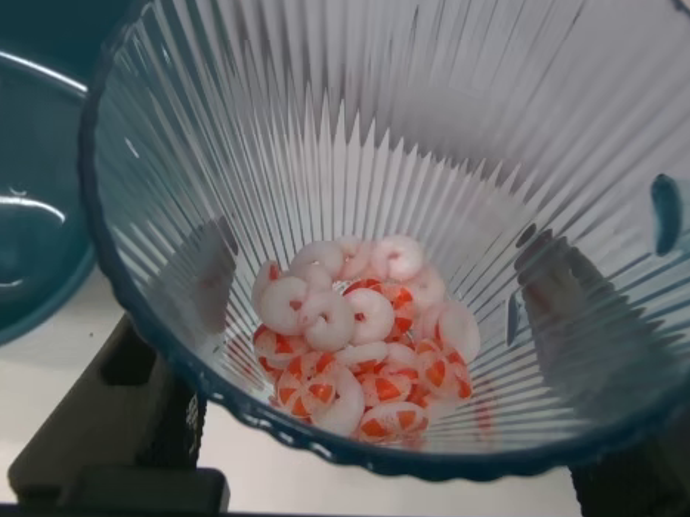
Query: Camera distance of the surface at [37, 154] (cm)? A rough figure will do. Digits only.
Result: 27
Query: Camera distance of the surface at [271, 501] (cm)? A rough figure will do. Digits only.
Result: 27
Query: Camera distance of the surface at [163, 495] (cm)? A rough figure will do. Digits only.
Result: 6
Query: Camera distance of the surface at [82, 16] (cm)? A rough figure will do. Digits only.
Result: 25
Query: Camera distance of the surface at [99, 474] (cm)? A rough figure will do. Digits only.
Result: 6
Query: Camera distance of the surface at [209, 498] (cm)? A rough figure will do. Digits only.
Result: 6
